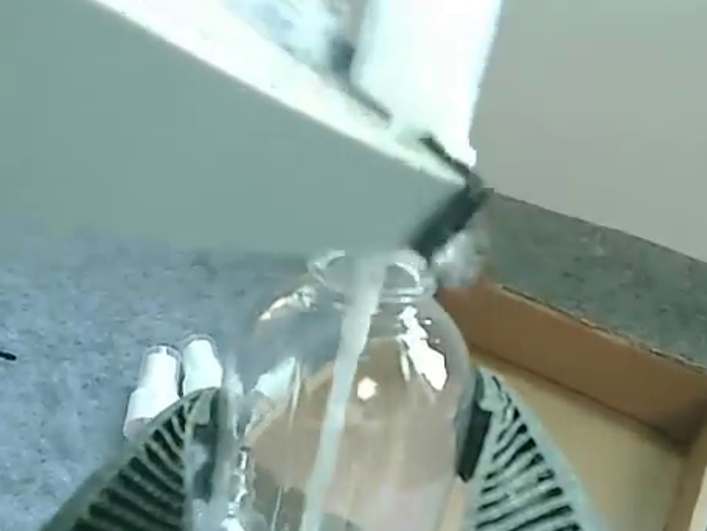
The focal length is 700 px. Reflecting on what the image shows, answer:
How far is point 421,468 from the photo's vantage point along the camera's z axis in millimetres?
114

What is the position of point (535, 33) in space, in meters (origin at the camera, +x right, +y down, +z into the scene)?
(0.114, -0.146, 0.439)

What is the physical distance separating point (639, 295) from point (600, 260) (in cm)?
3.7

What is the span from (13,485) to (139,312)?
0.363ft

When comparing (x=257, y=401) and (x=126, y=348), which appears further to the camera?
(x=126, y=348)

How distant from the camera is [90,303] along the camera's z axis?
374 millimetres

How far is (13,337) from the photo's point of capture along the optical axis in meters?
0.35

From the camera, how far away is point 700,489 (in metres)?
0.25

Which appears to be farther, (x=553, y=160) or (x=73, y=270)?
(x=553, y=160)

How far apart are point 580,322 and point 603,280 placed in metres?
0.11

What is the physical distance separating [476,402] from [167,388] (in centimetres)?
21.6

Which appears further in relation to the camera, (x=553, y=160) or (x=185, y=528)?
(x=553, y=160)

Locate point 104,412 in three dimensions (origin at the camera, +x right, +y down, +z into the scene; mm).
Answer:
(-111, 65, 315)

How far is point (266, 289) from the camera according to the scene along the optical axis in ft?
1.29

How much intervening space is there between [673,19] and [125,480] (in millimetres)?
404

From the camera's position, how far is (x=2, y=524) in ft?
0.88

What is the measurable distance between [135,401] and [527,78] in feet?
1.03

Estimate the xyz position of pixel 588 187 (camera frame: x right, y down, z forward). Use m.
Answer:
(0.157, -0.053, 0.467)

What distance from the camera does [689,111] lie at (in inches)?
16.27

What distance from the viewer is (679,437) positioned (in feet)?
1.04

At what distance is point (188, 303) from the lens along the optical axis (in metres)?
0.38

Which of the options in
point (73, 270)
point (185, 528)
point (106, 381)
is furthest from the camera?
point (73, 270)

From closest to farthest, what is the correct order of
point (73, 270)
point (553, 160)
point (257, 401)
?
point (257, 401) → point (73, 270) → point (553, 160)
